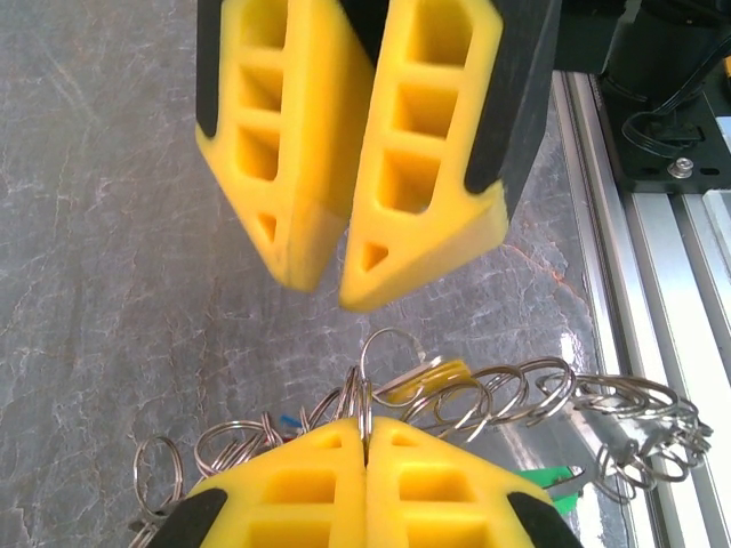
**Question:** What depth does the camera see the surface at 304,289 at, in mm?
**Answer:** Approx. 103 millimetres.

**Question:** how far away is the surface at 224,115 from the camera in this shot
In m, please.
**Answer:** Approx. 0.091 metres.

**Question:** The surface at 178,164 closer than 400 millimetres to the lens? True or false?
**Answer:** True.

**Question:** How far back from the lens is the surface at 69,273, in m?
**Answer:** Approx. 0.293 metres.

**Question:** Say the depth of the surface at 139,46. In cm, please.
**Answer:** Approx. 43.3 centimetres.

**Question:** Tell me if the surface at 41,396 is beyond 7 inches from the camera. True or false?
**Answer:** True.

